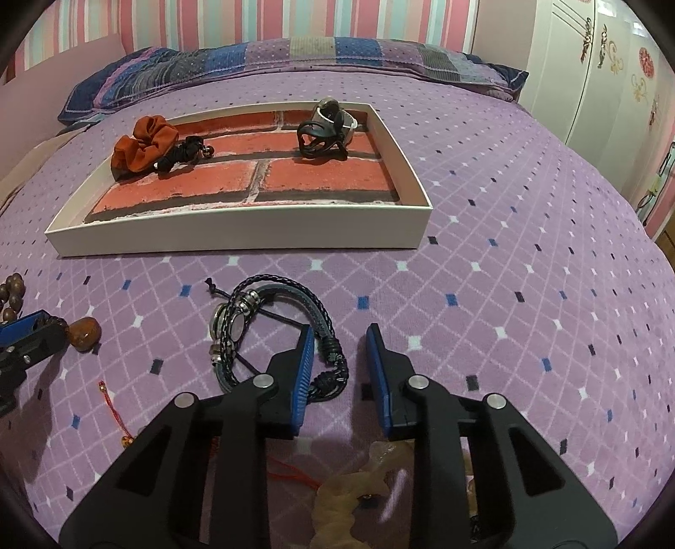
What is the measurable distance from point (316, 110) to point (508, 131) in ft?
1.367

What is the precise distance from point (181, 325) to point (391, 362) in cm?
11.0

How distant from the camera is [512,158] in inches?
11.85

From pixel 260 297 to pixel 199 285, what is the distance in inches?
1.71

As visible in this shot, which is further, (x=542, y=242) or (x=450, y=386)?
(x=542, y=242)

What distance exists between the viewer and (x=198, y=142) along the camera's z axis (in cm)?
22.6

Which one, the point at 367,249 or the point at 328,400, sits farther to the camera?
the point at 367,249

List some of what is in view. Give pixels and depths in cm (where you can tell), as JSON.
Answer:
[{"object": "braided bracelet", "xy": [270, 329]}, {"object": "tray", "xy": [235, 239], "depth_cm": 15.2}]

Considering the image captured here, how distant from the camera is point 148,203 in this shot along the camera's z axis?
19.4cm

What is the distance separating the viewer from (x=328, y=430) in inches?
3.73

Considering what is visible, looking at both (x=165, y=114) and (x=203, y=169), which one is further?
(x=165, y=114)

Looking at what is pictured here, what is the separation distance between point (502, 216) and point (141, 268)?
0.973 ft

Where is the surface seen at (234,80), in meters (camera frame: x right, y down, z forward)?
(-0.338, -0.618, 0.646)

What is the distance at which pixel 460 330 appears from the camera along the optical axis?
0.422 ft

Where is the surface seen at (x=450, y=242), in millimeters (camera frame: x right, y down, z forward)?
(81, -19, 174)

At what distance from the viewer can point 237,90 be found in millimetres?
490

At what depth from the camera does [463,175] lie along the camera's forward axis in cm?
24.2

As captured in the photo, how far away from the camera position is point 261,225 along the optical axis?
0.146 meters
